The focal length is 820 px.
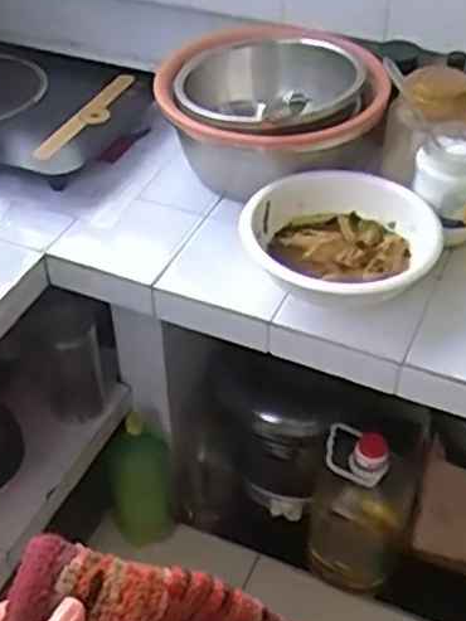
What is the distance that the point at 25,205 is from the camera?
106.4cm

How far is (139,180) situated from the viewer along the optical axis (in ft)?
3.679

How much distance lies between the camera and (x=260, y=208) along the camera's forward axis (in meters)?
0.952

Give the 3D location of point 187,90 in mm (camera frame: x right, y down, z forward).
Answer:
(-61, -289, 1080)

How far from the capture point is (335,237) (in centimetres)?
97.2

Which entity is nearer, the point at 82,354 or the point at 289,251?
the point at 289,251

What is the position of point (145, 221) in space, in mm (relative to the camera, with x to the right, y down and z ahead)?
(-118, -120, 1103)

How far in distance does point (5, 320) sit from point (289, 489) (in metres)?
0.696

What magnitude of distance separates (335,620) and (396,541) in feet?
0.703

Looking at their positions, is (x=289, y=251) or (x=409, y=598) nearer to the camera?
(x=289, y=251)

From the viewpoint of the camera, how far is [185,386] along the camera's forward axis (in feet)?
4.423

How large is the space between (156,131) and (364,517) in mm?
679

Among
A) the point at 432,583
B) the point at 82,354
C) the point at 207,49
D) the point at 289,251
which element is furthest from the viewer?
the point at 432,583

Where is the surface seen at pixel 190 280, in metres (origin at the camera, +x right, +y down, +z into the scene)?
(-0.053, -0.038, 1.023)

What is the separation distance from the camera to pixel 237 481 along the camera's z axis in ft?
4.729

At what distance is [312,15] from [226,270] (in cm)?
39.1

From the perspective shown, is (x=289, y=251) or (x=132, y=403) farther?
(x=132, y=403)

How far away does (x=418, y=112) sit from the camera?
102.3 cm

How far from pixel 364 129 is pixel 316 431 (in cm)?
55.3

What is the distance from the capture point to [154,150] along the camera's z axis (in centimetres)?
115.6

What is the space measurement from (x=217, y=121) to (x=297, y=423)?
544 millimetres

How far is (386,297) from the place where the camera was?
36.27 inches

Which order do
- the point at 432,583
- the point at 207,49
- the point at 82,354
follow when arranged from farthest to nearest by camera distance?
the point at 432,583 → the point at 82,354 → the point at 207,49
